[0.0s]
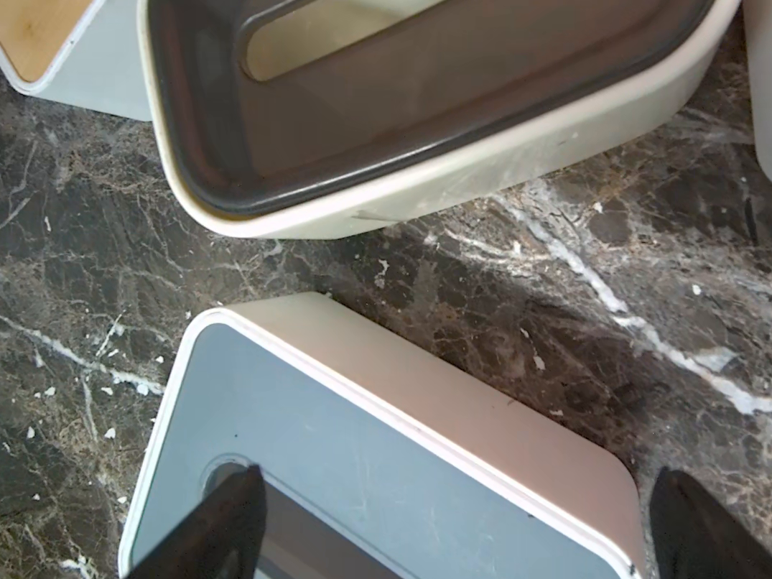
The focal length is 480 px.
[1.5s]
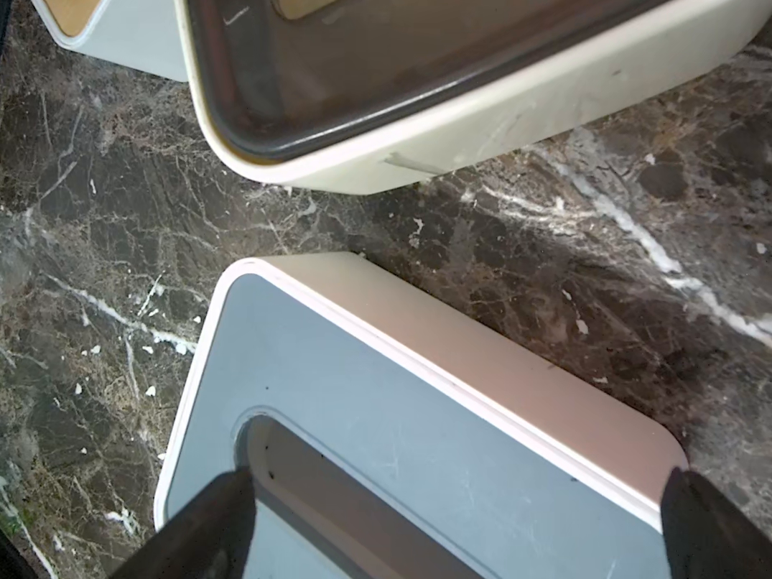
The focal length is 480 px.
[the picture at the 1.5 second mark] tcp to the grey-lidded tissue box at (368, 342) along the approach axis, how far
Looks like 6.1 cm.

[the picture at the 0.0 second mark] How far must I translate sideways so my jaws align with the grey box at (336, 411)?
It's 4.1 cm left.

